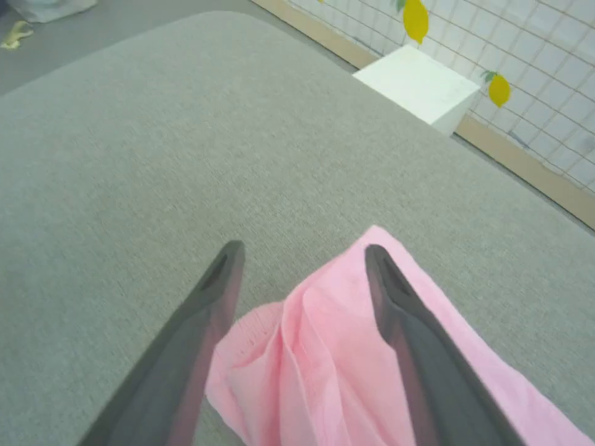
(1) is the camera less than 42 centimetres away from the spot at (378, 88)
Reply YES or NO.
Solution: NO
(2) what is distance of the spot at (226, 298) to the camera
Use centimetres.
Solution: 8.8 centimetres
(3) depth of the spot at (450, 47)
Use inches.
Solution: 27.4 inches
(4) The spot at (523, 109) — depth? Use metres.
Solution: 0.653 metres
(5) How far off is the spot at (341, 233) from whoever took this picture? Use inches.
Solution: 9.4 inches
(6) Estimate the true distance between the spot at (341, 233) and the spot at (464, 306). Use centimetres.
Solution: 9.9 centimetres
